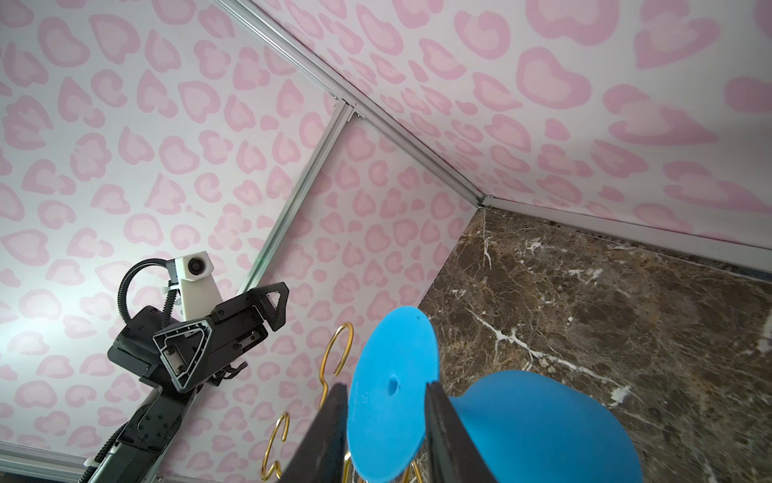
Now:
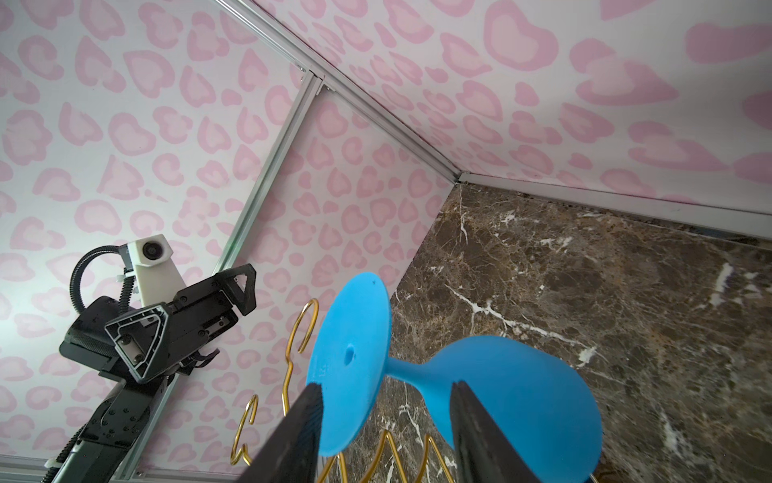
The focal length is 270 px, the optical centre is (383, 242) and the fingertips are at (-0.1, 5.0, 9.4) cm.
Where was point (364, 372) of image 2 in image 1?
[409, 405]
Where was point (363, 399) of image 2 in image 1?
[411, 435]
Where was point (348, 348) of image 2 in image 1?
[391, 378]
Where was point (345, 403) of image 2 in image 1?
[390, 432]
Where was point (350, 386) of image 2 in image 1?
[394, 417]
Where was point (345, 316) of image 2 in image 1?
[387, 346]
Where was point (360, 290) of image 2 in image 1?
[402, 322]
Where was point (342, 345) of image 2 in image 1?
[385, 374]
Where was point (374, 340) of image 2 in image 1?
[420, 374]
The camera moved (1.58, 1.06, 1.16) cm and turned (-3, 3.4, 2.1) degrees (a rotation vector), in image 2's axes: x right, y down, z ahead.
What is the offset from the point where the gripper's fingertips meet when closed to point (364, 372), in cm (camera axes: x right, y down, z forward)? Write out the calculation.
Match in image 1: (409, 405)
Lens distortion: small
Without the rotation = (409, 405) rotated by (3, -3.4, -2.1) degrees = (398, 385)
Shift in x = 398 - 364 = 34 px
Pixels from centre = 398 - 383 = 15 px
Depth = (focal length * move right - pixels from centre * move ahead) / shift = (270 * 1.58 - 15 * 1.16) / 34 = (426.6 - 17.4) / 34 = 409.2 / 34 = 12.0 cm
Right of the camera ≈ -0.8 cm
Down from the camera ≈ 5.4 cm
From the fingertips = (right, down, depth) - fingertips = (-0.8, 5.4, 12.0) - (-0.1, 5.0, 9.4) = (-0.7, 0.4, 2.6) cm
Between the fingers? no
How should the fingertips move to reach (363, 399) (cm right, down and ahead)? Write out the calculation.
Match in image 1: (411, 435)
Lens distortion: small
Without the rotation = (411, 435) rotated by (3, -3.4, -2.1) degrees = (401, 413)
Shift in x = 401 - 363 = 38 px
Pixels from centre = 401 - 383 = 18 px
Depth = (focal length * move right - pixels from centre * move ahead) / shift = (270 * 1.58 - 18 * 1.16) / 38 = (426.6 - 20.88) / 38 = 405.72 / 38 = 10.7 cm
Right of the camera ≈ -0.8 cm
Down from the camera ≈ 5.8 cm
From the fingertips = (right, down, depth) - fingertips = (-0.8, 5.8, 10.7) - (-0.1, 5.0, 9.4) = (-0.7, 0.8, 1.3) cm
Between the fingers? maybe
